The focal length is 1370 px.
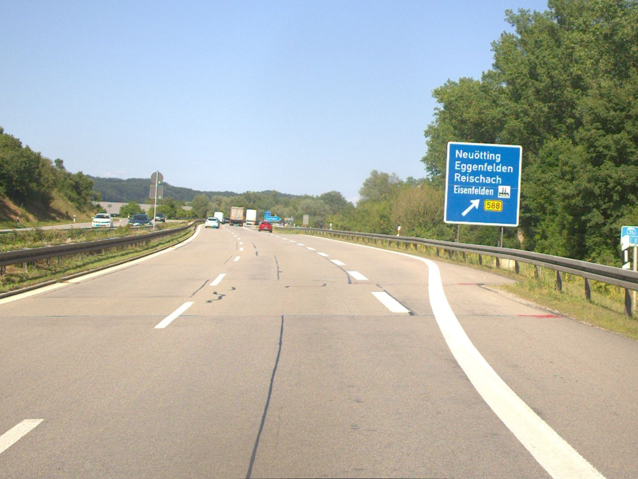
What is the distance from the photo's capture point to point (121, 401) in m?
11.6

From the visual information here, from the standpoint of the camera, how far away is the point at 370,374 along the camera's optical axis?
1348cm

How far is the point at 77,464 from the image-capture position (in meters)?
8.56

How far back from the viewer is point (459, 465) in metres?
8.46

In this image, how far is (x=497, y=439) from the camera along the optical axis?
9632 millimetres

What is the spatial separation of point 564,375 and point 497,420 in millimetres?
3199

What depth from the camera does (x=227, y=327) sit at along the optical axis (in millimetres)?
19171

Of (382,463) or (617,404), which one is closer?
(382,463)

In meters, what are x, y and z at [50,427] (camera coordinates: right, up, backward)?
(-1.99, -1.38, -10.16)

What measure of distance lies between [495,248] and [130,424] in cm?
3538

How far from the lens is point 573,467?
8.46 meters

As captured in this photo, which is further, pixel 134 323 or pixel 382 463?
pixel 134 323

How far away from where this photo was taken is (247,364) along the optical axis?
47.5ft

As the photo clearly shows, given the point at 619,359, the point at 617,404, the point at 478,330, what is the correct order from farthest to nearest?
1. the point at 478,330
2. the point at 619,359
3. the point at 617,404

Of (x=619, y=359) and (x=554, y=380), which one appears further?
(x=619, y=359)

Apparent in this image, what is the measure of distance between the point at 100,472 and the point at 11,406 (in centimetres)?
311

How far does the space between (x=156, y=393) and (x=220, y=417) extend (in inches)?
64.3

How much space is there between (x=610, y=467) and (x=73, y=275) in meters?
26.3

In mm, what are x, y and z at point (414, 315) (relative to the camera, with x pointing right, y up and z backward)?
(1525, -1197, -21730)

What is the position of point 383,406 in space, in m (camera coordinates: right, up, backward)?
(0.53, -1.35, -11.17)

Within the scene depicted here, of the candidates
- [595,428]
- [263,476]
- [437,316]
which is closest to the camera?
[263,476]

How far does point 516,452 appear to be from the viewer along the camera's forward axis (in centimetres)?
900

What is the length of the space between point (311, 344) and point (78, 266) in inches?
818
